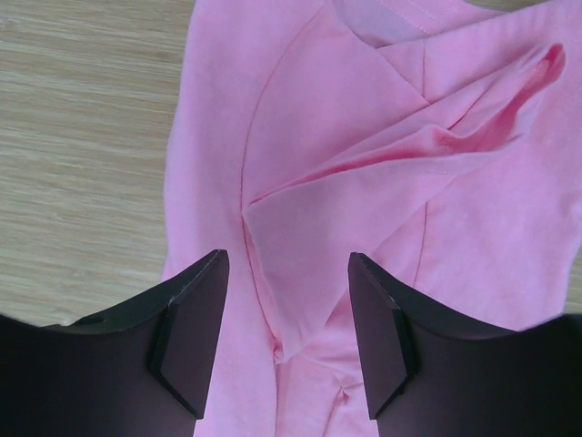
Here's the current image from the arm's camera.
**How far must you still advance to be level with the pink cloth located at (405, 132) in millimeters?**
69

**Please report the left/right offset of the pink cloth from the gripper. Answer in millimeters. Count right as positive.**
60

